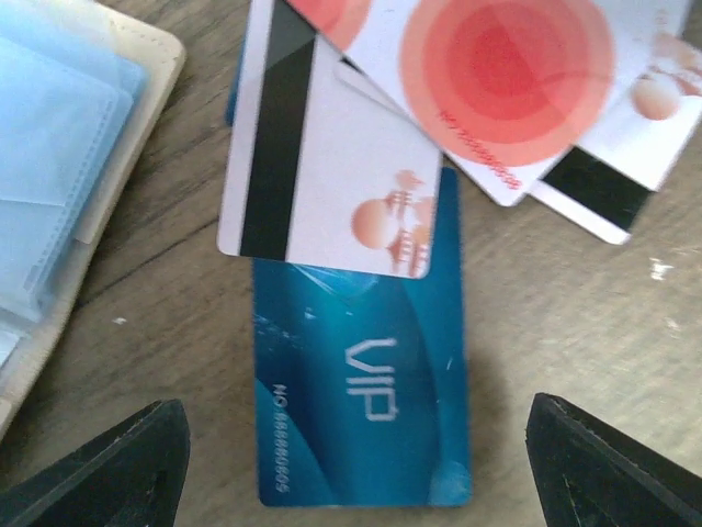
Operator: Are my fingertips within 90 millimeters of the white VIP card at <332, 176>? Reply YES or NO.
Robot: YES
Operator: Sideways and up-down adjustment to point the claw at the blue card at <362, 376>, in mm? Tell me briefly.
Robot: About 1 millimeter right and 0 millimeters up.
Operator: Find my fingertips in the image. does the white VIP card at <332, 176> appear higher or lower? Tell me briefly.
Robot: In the image, the white VIP card at <332, 176> appears higher than the fingertips.
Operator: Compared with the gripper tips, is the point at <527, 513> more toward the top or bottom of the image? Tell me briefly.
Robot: The point at <527, 513> is nearer the bottom of the image than the gripper tips.
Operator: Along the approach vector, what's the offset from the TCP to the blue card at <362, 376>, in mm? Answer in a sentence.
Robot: That'd be 16 millimeters.
